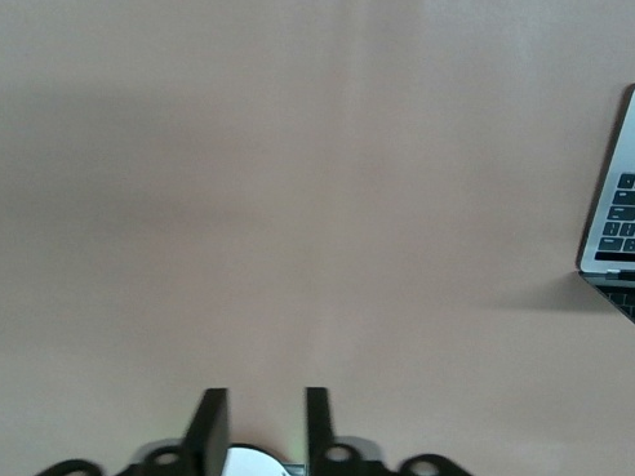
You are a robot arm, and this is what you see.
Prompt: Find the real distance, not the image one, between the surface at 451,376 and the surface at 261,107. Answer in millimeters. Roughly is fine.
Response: About 407 mm.

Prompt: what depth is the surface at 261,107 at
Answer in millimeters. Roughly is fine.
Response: About 500 mm.

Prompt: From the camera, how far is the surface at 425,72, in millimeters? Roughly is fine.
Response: About 491 mm.

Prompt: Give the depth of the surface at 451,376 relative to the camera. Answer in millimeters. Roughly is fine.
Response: About 644 mm.

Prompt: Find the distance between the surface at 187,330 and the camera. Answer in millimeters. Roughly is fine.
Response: About 605 mm.

